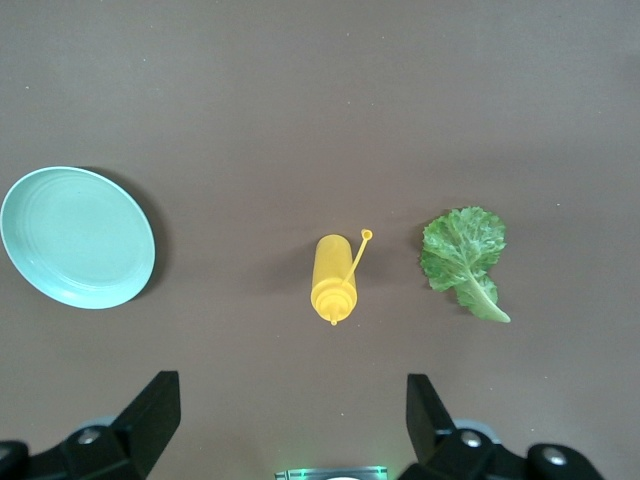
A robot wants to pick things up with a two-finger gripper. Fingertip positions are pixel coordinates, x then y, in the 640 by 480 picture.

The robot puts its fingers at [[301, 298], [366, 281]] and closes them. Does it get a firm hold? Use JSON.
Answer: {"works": true}

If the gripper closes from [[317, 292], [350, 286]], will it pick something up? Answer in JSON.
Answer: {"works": false, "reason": "too_narrow"}

